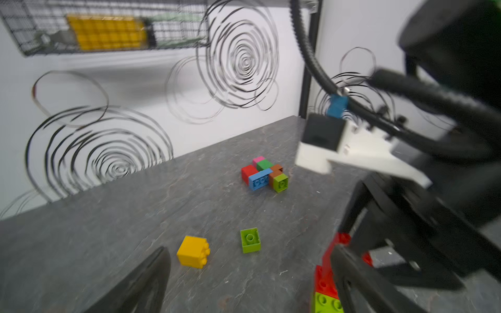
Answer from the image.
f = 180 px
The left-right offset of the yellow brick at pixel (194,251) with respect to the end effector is 88 mm left.
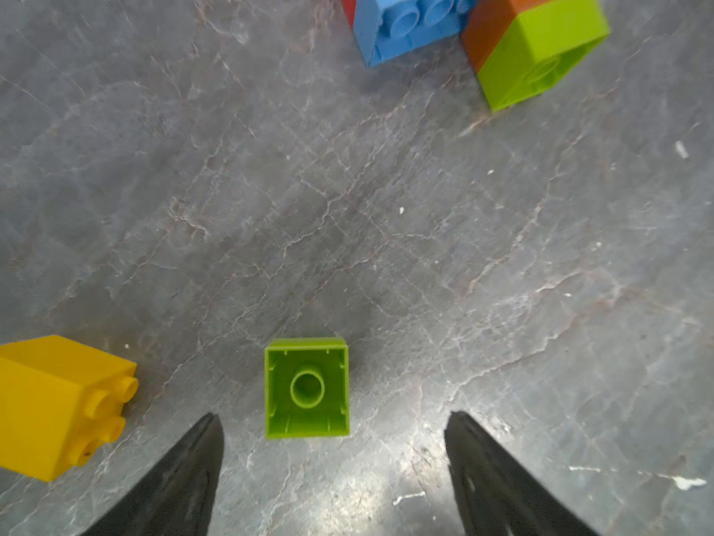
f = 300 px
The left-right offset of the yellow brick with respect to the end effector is 98 mm left.
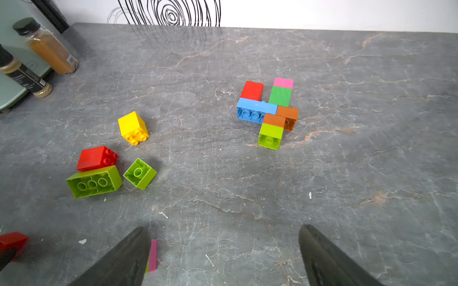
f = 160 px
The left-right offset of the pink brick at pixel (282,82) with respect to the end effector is 98 mm right.
